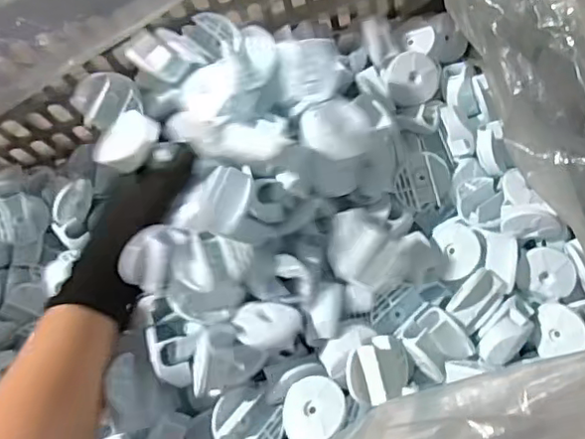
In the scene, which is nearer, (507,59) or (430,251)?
(507,59)

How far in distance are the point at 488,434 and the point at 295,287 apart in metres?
0.190

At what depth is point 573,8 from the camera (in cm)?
35.4

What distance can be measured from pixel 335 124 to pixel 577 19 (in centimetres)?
18.6

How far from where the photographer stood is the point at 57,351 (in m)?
0.409

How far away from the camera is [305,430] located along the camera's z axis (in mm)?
434

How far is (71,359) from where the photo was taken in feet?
1.344

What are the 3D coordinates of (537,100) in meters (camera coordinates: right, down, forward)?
(0.162, -0.078, 0.368)

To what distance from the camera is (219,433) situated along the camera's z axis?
0.438 m

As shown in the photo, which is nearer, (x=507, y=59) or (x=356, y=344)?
(x=507, y=59)

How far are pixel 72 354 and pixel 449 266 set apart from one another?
0.273m

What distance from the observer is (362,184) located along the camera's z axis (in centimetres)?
48.5

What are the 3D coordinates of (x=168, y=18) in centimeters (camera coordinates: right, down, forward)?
(-9.7, -16.3, 49.8)

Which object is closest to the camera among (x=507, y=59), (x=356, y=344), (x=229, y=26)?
(x=507, y=59)

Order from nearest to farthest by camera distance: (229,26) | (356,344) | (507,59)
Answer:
(507,59) → (356,344) → (229,26)

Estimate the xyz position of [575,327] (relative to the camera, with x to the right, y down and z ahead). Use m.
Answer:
(0.210, 0.081, 0.422)

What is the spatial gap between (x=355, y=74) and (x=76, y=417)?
330 millimetres

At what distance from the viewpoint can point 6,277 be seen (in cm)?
61.8

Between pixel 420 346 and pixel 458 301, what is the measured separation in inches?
1.83

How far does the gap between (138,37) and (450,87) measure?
0.864 ft

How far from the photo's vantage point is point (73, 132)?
612mm

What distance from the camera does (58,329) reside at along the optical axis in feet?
1.377
